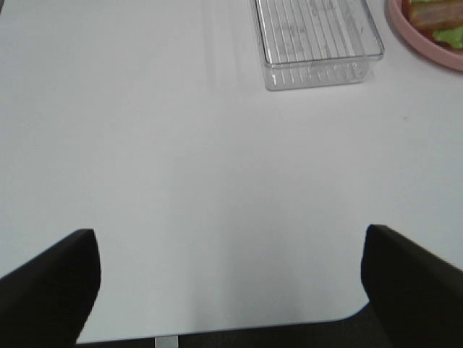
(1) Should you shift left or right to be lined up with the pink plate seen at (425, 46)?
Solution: Easy: right.
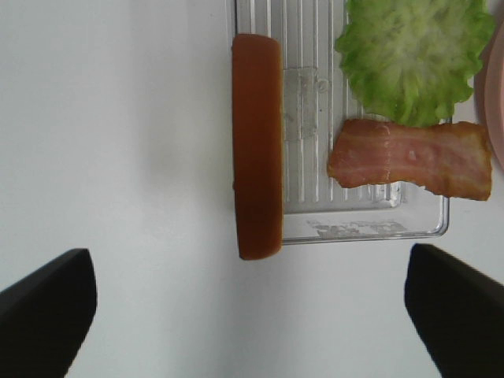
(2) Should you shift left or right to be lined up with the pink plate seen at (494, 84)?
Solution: Easy: right.
